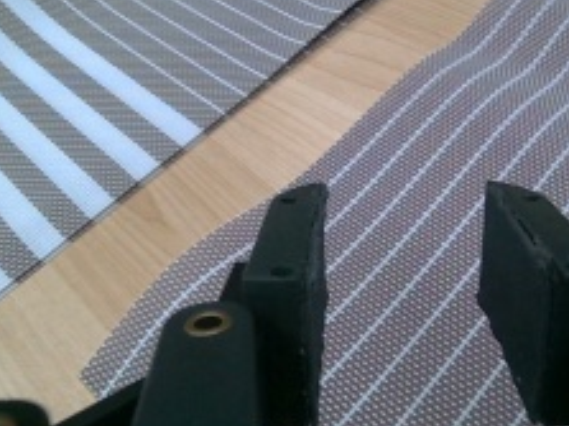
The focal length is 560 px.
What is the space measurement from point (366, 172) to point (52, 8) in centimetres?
20.2

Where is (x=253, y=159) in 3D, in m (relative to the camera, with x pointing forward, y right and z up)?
(0.230, -0.012, 0.022)

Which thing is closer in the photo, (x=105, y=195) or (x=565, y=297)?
(x=565, y=297)

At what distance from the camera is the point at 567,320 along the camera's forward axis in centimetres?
7.0

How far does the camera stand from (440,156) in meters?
0.213

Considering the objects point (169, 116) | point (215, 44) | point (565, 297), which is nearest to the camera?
point (565, 297)

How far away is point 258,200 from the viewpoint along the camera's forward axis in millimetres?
218

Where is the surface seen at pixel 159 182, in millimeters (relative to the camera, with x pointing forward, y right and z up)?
(233, -50, 13)

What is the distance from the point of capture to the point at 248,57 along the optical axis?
0.863 ft

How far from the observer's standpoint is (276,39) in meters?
0.267

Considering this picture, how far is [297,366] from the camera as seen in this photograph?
76 mm

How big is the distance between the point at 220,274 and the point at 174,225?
30 mm

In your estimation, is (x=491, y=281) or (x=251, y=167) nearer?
(x=491, y=281)

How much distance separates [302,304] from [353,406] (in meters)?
0.105

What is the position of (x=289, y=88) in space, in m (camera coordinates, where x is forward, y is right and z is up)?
(0.249, 0.003, 0.056)

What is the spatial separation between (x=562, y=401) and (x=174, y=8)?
10.78 inches

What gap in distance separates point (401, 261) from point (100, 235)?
0.380 ft

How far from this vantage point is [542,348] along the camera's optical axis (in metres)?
0.073

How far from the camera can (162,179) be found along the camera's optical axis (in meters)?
0.233

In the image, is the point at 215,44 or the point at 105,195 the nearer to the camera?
the point at 105,195

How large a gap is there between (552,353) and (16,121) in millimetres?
257

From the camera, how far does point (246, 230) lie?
211 mm

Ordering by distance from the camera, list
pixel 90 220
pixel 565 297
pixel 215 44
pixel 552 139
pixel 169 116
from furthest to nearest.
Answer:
1. pixel 215 44
2. pixel 169 116
3. pixel 90 220
4. pixel 552 139
5. pixel 565 297
